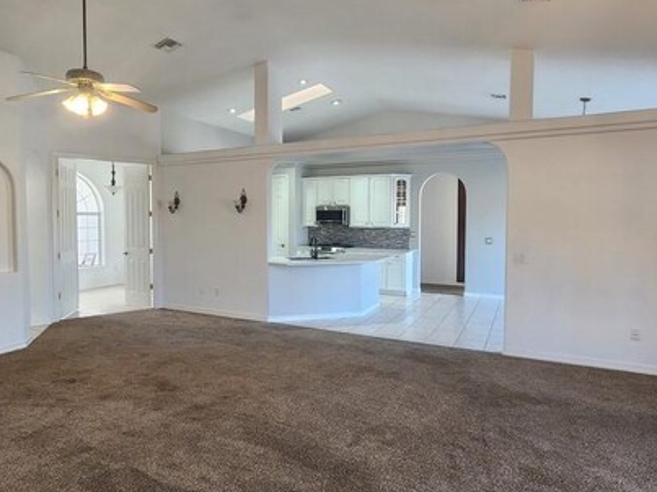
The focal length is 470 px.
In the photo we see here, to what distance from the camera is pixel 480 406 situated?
151 inches

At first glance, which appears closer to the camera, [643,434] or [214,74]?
[643,434]

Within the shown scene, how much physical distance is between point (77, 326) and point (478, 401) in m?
5.20

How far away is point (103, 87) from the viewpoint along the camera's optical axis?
345 cm

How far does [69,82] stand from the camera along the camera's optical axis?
3303mm

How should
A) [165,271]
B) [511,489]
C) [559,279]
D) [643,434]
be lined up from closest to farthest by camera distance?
[511,489] → [643,434] → [559,279] → [165,271]

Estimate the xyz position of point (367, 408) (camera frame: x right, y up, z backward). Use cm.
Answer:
(29, -125, -373)

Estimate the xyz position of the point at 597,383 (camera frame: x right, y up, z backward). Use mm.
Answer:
(2373, -1220, -4415)

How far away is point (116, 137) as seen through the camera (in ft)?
22.5

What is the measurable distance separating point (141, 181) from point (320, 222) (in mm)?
3840

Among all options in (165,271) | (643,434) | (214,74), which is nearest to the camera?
(643,434)

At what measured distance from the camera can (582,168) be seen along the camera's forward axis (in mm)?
4882

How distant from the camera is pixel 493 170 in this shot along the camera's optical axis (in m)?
9.13

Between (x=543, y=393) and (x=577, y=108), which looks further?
(x=577, y=108)

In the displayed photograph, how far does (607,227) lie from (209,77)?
16.7 ft

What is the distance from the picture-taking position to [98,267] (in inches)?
381

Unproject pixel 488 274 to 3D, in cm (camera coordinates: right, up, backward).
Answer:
(299, -53, -922)

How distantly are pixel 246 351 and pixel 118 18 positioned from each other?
3661 millimetres

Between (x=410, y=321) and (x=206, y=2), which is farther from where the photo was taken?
(x=410, y=321)

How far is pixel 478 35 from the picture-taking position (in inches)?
183

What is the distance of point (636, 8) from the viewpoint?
3740mm

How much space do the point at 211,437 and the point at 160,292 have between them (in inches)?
195

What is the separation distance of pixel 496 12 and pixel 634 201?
2.24 metres
